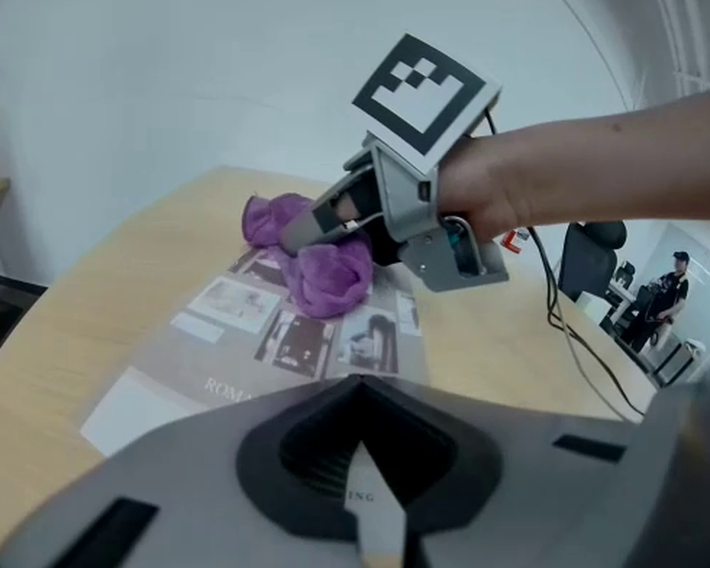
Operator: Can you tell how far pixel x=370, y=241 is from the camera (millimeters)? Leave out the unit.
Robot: 178
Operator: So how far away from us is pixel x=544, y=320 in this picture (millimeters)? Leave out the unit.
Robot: 327
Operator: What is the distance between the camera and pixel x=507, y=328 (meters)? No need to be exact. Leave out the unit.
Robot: 0.28
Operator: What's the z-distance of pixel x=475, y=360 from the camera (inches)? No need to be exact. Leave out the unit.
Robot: 8
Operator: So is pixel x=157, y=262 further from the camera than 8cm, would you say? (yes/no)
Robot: Yes.
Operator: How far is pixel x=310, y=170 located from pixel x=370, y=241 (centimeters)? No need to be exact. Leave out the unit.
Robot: 64
